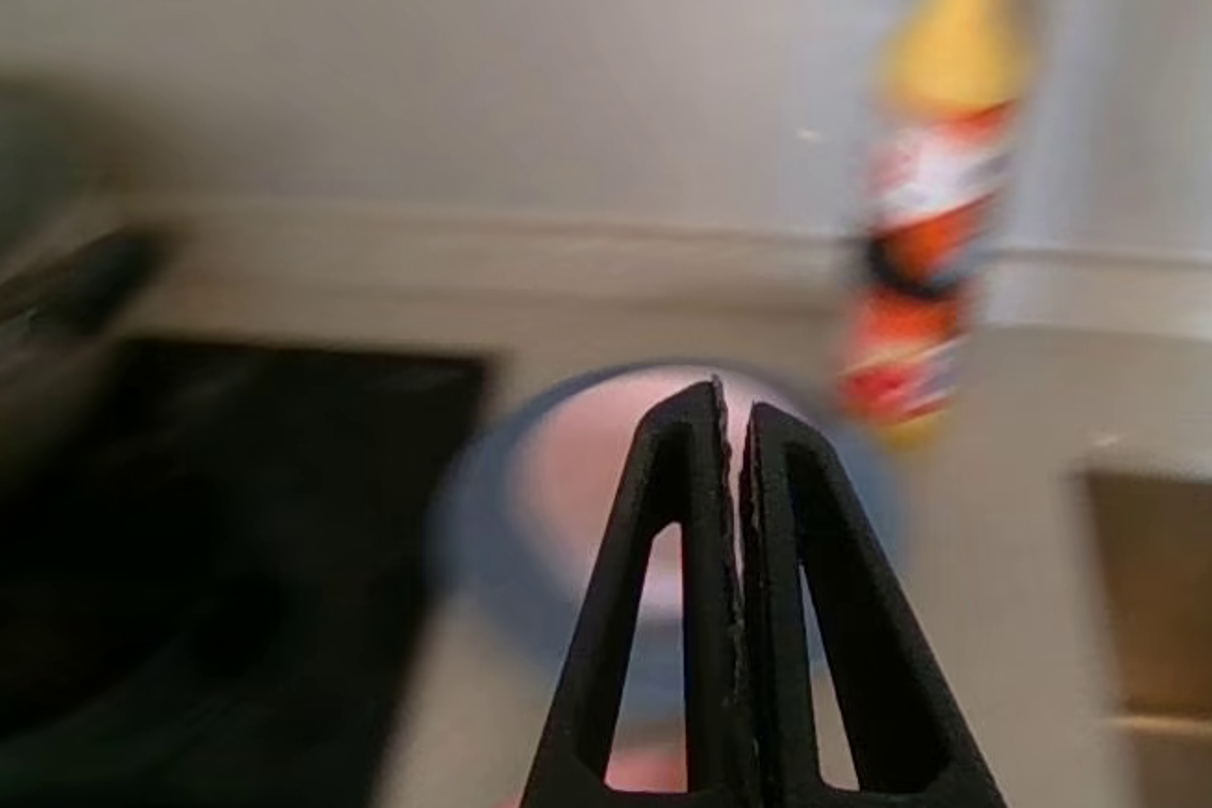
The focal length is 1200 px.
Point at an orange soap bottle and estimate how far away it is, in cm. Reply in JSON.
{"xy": [959, 63], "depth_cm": 43.1}
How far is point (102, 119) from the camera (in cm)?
62.8
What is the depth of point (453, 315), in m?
0.676
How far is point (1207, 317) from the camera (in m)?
0.642
